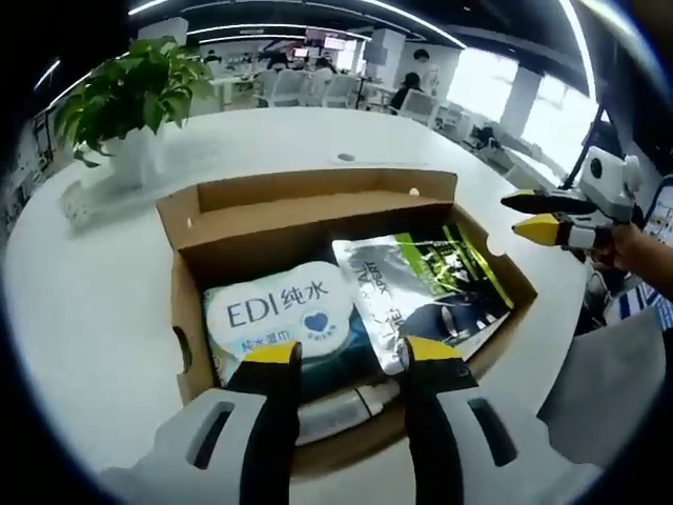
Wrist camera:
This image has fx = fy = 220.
Estimate depth: the shoe box seen at 315,216. In centimeters, please.
The depth is 18.6 centimeters.
Give the depth of point 366,247 relative to the camera. In centimeters, please.
About 19.5 centimeters.
quick check: point 187,140 or the printed bag seen at 426,289 closer to cam?
Should be the printed bag seen at 426,289.
